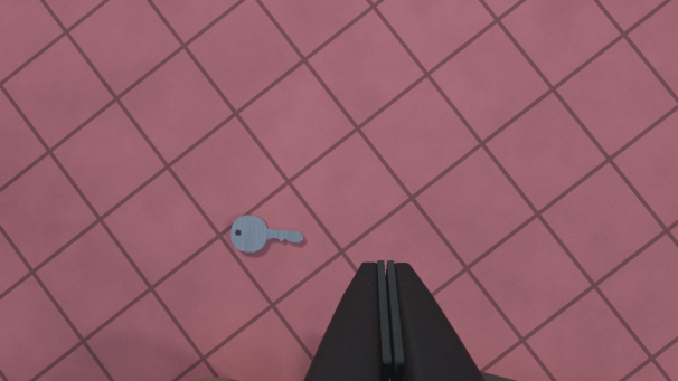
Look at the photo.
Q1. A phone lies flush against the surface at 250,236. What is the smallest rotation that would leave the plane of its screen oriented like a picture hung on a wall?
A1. 90°

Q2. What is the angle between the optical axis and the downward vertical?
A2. 5°

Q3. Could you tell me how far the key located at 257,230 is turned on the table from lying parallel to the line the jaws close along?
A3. 3°

